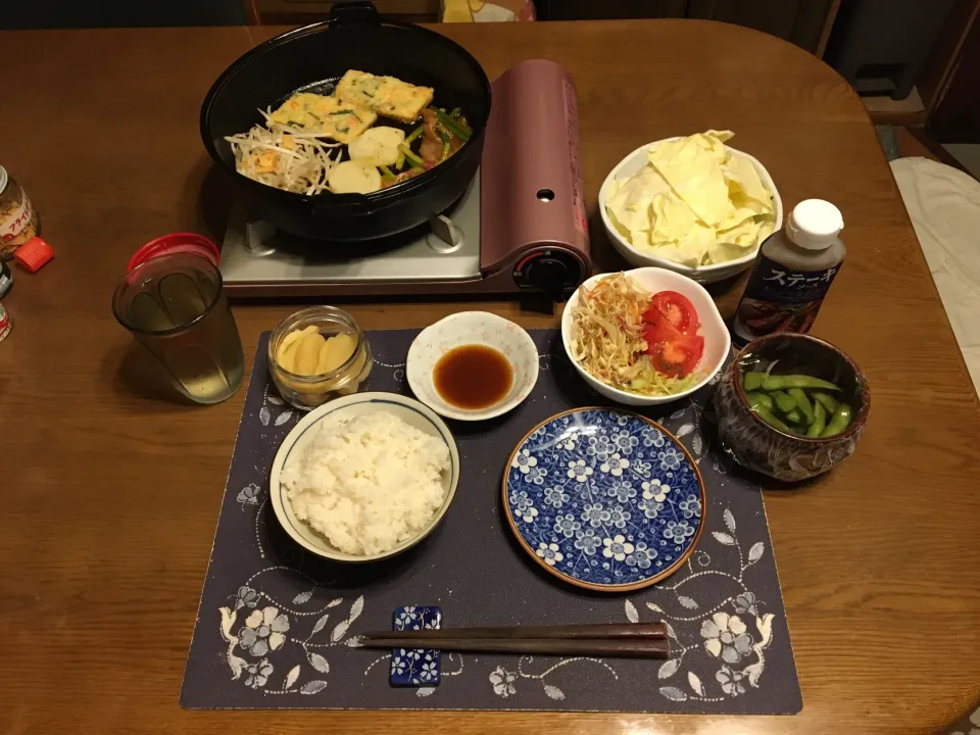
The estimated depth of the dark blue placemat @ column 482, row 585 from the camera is 70.8 centimetres.
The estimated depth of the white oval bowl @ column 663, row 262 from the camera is 81.3 centimetres.
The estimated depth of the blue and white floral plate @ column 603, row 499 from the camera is 73.7 centimetres.
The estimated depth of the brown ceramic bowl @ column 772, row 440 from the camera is 70.4 centimetres.
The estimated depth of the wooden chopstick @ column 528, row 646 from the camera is 67.3 centimetres.
